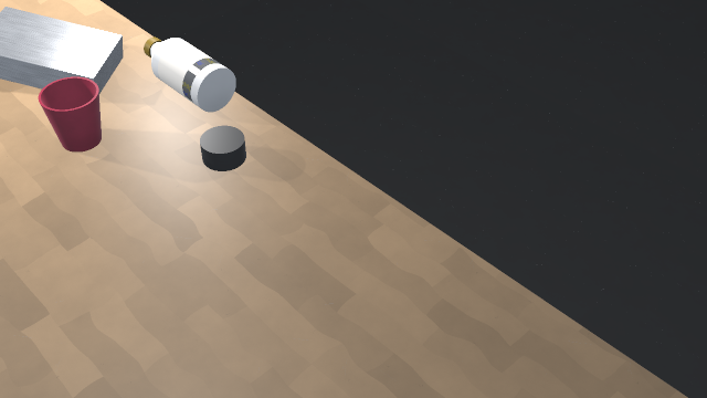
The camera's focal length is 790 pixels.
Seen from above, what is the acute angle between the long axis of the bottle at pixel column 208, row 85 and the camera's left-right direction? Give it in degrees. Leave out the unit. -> 45
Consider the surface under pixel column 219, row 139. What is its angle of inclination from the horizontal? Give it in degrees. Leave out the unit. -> 0
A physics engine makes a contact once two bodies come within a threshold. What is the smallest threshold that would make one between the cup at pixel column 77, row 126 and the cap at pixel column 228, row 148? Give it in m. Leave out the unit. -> 0.138
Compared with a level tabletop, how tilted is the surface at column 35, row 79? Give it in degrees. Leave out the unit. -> 90
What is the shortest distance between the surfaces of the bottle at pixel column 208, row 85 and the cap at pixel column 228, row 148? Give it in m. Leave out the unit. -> 0.062
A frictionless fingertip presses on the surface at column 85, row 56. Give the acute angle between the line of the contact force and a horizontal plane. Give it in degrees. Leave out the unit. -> 80
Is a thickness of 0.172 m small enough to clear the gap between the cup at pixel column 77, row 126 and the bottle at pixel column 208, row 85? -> No
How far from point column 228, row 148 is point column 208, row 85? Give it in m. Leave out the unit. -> 0.120
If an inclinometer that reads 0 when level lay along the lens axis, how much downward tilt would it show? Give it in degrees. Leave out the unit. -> 43
